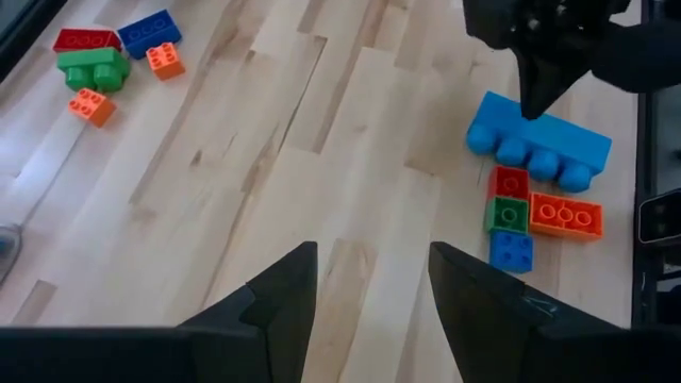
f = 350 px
Operator: I need to line up with the blue brick at (x=154, y=31). How far sideways? (in millimeters) Roughly is fine. Format: JSON Count left as positive.
Robot: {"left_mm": 239}
Operator: Under 430 mm from my fingertips to the tiny blue one-stud block at (x=512, y=245)? Format: JSON
Robot: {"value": true}
Operator: How far past the fingertips, in the pointing direction, is the chunky green plastic brick at (x=96, y=68)? (in millimeters) Roughly is fine. Format: JSON
Robot: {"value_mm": 312}
Operator: Q: fingertip offset to the small orange brick at (x=166, y=65) in gripper frame? (in millimeters) Roughly is fine. Format: JSON Use signs: + is left and up and forward.
Robot: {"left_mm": 216, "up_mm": 61, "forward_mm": 324}
Operator: How far must the end effector move forward until its tips are level with the blue brick at (x=154, y=31)? (in millimeters) Roughly is fine. Format: JSON
Robot: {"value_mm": 357}
Operator: Relative to my fingertips, how far to the side is the chunky green plastic brick at (x=96, y=68)? (in millimeters) Roughly is fine. Format: JSON Count left as positive.
Robot: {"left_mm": 290}
